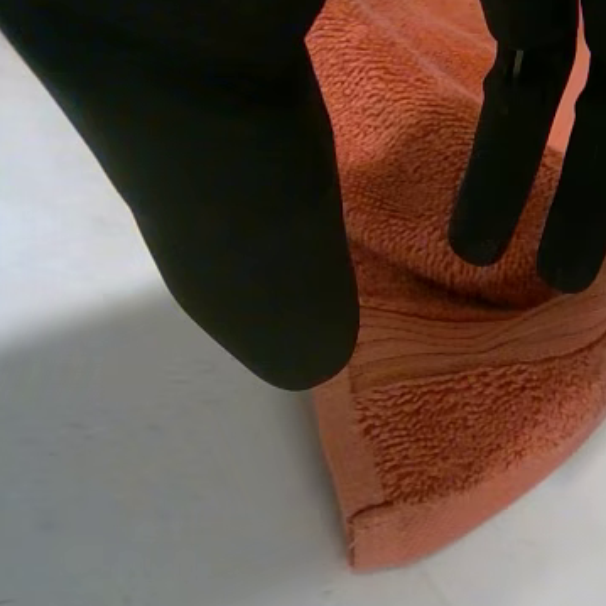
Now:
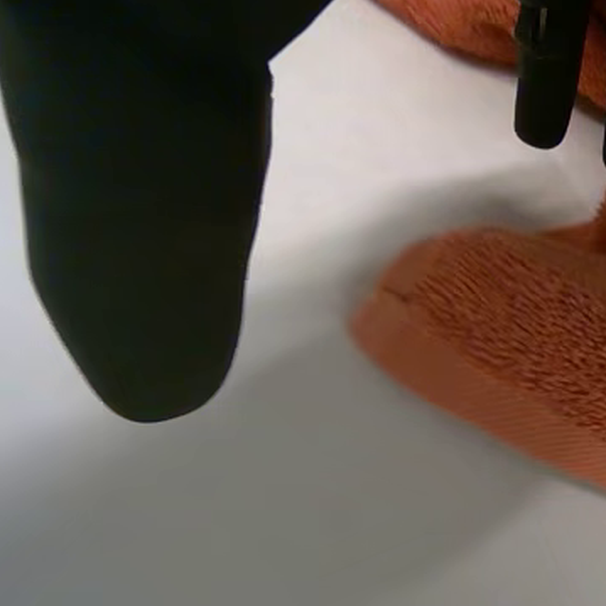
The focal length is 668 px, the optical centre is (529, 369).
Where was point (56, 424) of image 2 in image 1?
out of view
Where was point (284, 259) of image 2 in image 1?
out of view
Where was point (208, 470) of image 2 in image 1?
out of view
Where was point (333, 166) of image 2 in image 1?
out of view
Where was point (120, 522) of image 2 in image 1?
out of view
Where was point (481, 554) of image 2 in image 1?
out of view
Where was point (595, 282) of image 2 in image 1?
moved
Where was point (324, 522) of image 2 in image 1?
out of view
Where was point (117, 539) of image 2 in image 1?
out of view
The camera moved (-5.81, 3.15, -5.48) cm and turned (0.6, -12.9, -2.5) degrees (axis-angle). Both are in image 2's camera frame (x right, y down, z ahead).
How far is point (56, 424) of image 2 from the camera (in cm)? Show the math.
In image 1: out of view, so can't triangulate
Depth by eye: about 13.3 cm
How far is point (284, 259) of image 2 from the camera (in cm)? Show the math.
In image 1: out of view, so can't triangulate
Depth by eye: about 17.2 cm
